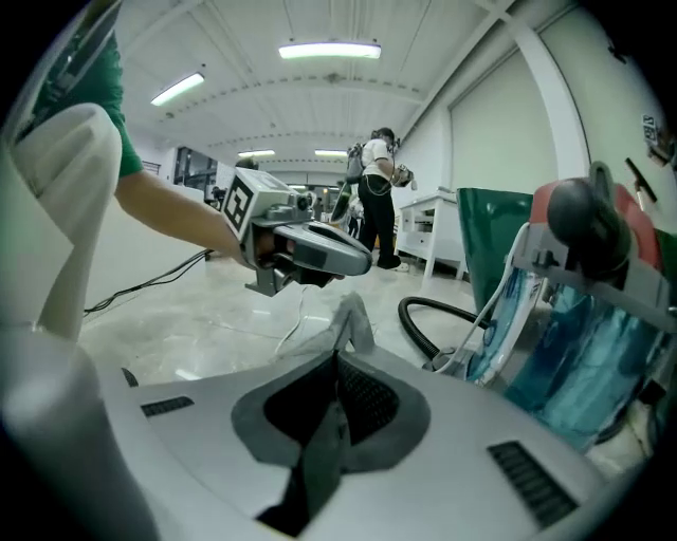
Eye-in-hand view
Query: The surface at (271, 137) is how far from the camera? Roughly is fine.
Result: Looks like 3.47 m.
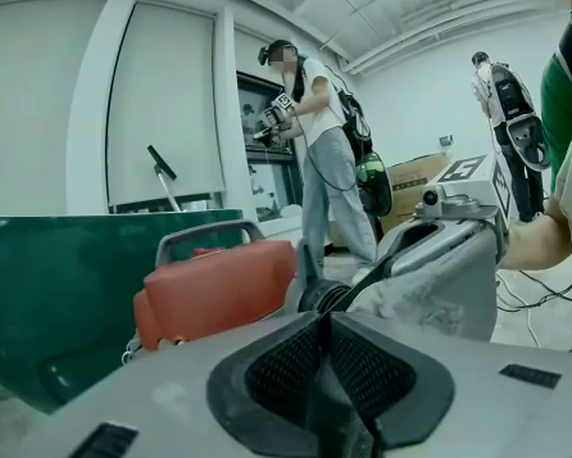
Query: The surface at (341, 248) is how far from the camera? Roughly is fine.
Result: Looks like 1.79 m.
